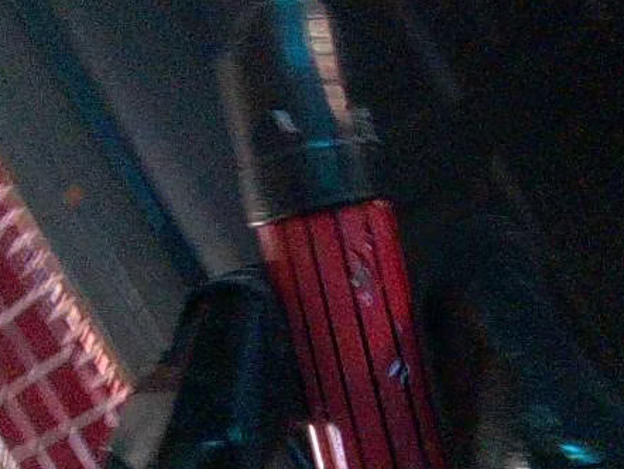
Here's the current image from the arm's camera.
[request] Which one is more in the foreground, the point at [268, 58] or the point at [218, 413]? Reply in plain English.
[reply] The point at [218, 413] is closer to the camera.
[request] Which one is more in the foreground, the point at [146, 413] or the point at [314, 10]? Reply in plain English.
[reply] The point at [146, 413] is closer to the camera.
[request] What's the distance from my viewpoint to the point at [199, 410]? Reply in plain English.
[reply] About 6.2 centimeters from the camera.
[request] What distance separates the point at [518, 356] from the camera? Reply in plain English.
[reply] It's about 6.2 centimeters away.
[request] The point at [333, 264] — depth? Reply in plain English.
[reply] 8.1 centimeters from the camera.
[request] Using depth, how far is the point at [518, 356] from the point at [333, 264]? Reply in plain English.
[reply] Close to 2.9 centimeters.
